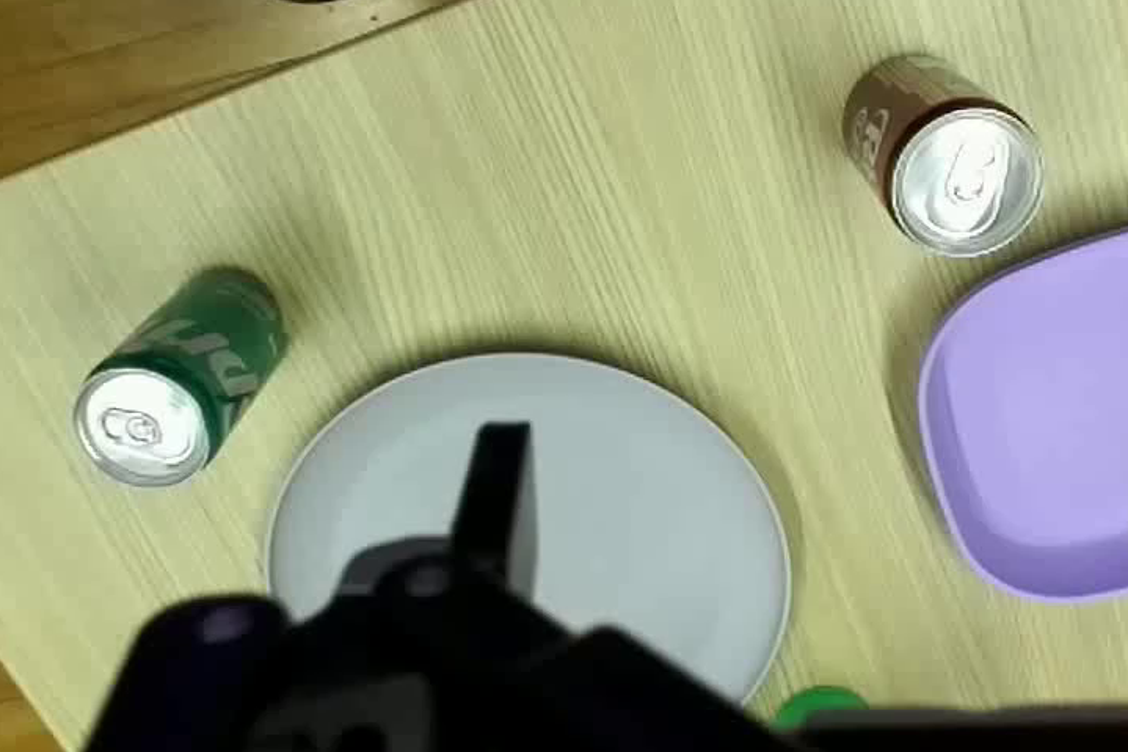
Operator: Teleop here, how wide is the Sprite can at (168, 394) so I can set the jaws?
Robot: 0.054 metres.
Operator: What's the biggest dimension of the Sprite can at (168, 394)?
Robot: 0.108 metres.
